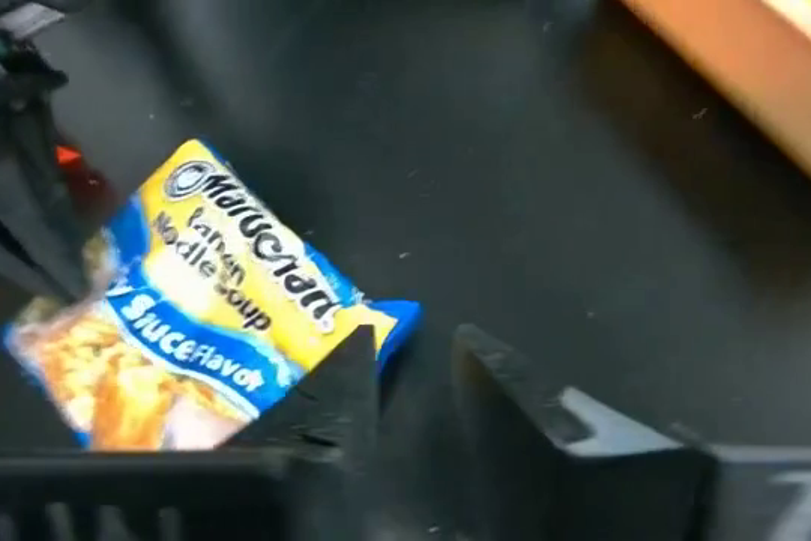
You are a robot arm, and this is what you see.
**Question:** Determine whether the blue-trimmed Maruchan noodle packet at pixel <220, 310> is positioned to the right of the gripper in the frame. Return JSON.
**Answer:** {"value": false}

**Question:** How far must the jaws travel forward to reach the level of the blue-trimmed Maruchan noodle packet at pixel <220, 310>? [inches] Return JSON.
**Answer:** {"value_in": 1.8}

